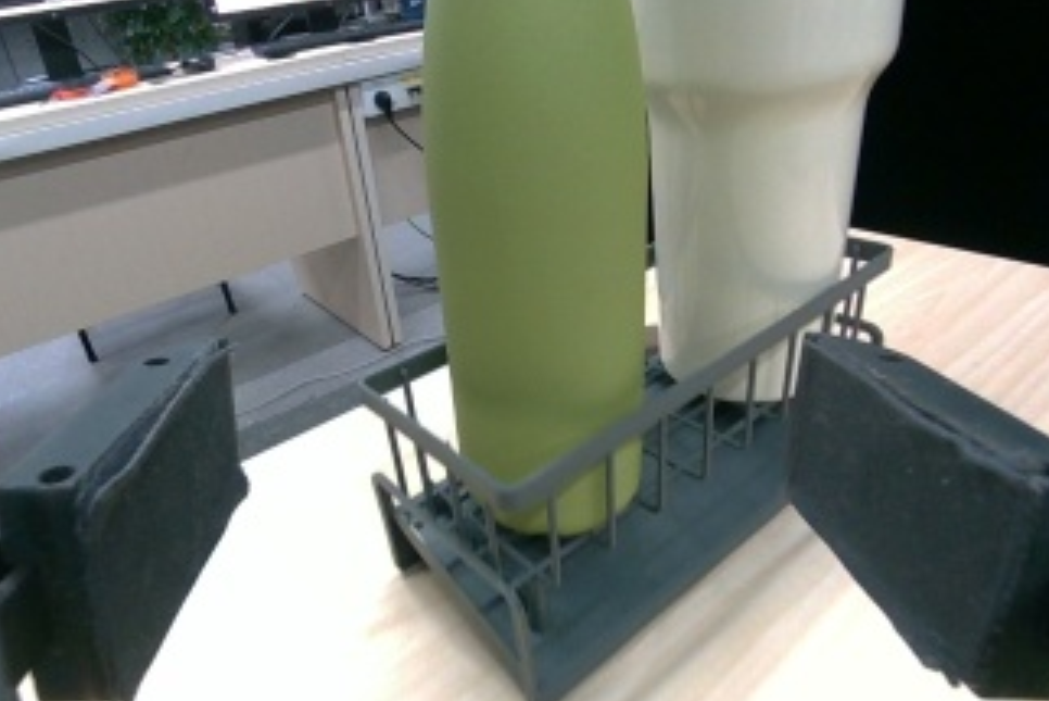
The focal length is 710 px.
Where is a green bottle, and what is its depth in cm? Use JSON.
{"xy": [529, 47], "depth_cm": 17.8}
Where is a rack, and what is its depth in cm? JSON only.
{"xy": [558, 595], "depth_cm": 27.7}
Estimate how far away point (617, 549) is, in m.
0.294
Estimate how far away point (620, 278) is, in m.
0.214
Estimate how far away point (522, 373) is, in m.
0.220
